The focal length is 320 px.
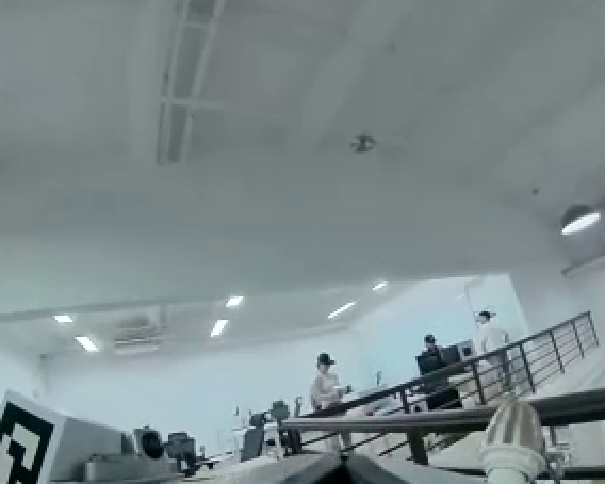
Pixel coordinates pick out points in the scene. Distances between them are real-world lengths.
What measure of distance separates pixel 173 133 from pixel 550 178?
202.99 inches

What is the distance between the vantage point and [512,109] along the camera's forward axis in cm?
320.2

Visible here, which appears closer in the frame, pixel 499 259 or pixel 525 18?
pixel 525 18

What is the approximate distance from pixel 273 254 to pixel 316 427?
5.084 feet

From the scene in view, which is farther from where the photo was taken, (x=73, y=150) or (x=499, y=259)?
(x=499, y=259)

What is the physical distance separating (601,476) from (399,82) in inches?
126.36

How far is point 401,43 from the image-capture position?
2.523 metres

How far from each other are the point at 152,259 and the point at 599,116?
5.410 meters

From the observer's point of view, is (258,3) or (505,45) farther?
(505,45)

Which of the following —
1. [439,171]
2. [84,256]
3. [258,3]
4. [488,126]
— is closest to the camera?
[258,3]

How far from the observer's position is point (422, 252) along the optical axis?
3.599m

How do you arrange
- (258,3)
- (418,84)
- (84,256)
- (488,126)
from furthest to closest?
(488,126) → (418,84) → (84,256) → (258,3)

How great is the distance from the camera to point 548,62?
103.83 inches

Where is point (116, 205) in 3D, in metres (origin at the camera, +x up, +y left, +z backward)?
(0.329, 1.543, -2.557)

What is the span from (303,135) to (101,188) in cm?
190.2

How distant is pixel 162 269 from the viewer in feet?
8.247

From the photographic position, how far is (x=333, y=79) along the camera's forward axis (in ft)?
8.865

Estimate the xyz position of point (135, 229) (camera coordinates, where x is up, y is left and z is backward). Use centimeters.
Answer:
(12.9, 136.2, -254.3)

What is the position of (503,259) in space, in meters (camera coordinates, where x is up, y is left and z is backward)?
(-0.185, -2.997, -4.240)

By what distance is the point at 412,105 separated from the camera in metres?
3.137

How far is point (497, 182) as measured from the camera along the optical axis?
4274 millimetres

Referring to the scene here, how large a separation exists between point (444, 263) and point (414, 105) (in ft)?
6.136

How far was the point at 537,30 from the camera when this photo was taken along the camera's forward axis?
7.700 feet
